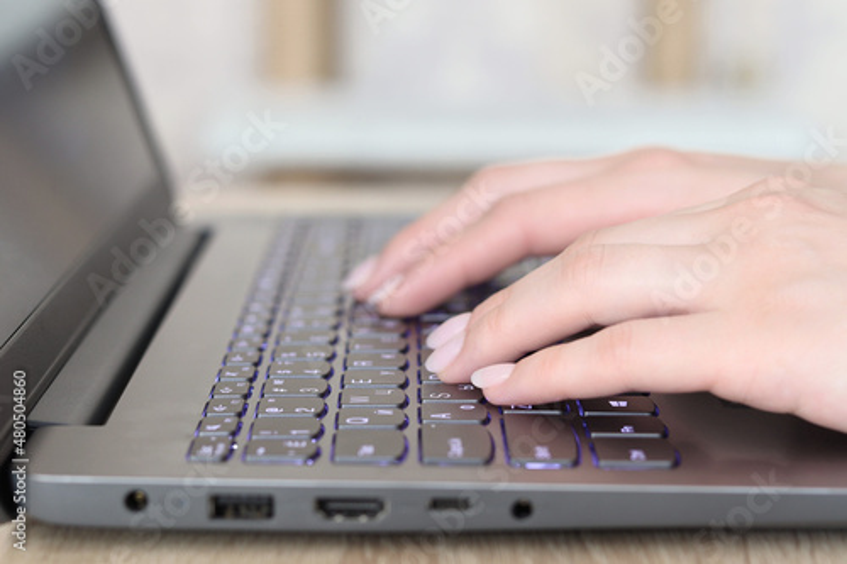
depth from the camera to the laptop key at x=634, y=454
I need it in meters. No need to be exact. 0.29m.
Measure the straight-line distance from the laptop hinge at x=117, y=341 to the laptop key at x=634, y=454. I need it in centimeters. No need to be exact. 14cm.
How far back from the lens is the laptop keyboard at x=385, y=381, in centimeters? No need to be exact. 33cm.
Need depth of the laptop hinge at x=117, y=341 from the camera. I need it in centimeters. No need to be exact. 36cm.
